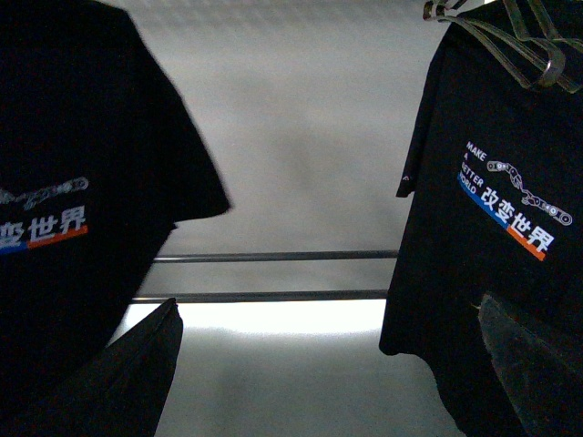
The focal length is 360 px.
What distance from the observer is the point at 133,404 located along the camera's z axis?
0.076 meters

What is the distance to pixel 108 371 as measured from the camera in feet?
0.232

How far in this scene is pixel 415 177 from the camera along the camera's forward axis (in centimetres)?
71.4

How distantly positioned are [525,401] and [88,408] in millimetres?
92

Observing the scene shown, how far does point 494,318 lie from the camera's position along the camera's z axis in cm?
9.3

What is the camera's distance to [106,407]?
6.7cm

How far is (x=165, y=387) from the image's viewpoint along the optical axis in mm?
90

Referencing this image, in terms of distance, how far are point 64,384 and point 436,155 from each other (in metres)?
0.673

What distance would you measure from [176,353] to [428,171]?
0.655 metres

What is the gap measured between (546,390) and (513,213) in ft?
1.715

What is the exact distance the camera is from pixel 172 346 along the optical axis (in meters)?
0.093

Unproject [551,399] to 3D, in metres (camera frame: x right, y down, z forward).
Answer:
(0.055, 0.037, 0.076)

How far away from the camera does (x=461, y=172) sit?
60.3cm

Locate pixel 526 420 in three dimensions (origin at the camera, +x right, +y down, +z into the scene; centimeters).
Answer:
(5.4, 4.6, 8.3)

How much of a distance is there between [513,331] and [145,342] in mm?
85

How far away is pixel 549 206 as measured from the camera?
47.0cm

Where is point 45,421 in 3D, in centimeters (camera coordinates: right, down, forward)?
(-4.1, 3.3, 6.0)
